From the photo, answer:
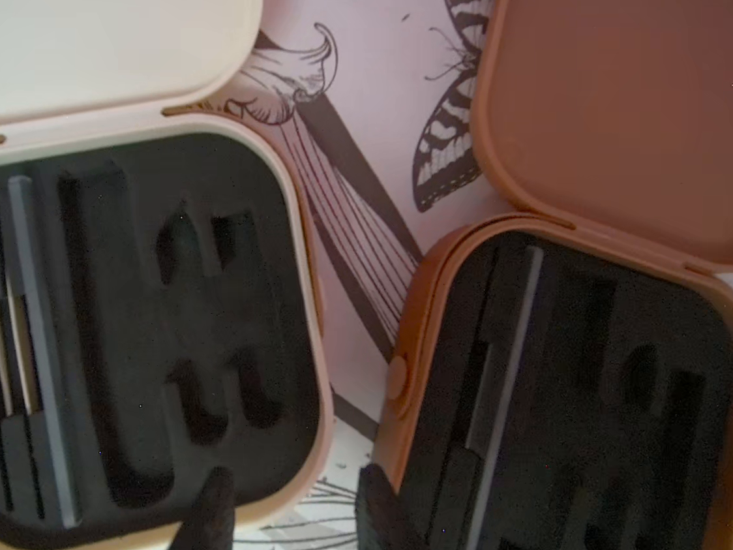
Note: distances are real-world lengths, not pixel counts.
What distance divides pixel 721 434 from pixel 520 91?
0.118 metres

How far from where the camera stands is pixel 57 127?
0.345ft

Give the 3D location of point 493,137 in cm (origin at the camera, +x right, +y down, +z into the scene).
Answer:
(3.8, -4.0, 14.2)

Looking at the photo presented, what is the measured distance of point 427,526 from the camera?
0.437ft

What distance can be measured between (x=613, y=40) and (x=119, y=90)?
15.7 cm

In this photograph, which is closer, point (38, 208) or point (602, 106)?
point (38, 208)

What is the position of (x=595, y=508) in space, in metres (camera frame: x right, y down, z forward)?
(0.067, 0.065, 0.150)

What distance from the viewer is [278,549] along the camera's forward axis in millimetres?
139

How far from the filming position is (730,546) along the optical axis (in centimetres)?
15.6

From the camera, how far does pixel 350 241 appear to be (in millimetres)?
143

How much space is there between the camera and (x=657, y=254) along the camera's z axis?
0.486ft

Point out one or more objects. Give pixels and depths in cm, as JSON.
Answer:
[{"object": "cream case", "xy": [114, 350], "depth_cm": 11.4}, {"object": "tan case", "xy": [581, 404], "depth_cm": 14.8}]

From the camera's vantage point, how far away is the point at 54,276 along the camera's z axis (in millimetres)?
108

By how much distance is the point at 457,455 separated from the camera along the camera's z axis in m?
0.136

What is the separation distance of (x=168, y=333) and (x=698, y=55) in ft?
0.625

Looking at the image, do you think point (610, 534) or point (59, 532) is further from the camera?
point (610, 534)

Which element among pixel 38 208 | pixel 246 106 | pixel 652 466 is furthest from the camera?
pixel 652 466

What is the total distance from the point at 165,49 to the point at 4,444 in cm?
11.0
